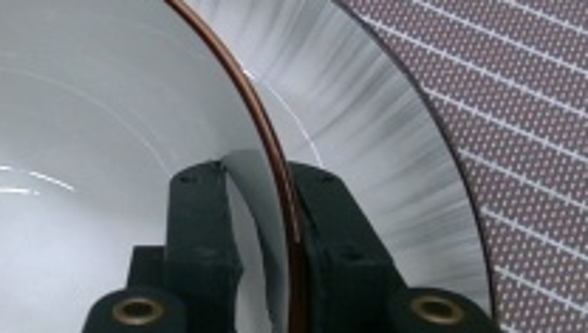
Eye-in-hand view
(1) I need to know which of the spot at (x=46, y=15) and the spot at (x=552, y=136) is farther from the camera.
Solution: the spot at (x=552, y=136)
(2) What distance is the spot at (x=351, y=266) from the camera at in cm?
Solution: 7.1 centimeters
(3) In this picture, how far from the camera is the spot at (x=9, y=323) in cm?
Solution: 12.7 centimeters
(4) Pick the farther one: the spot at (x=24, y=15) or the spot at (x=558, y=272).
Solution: the spot at (x=558, y=272)
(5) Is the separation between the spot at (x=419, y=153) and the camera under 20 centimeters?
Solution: yes
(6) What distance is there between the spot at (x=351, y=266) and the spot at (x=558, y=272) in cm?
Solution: 11.1 centimeters
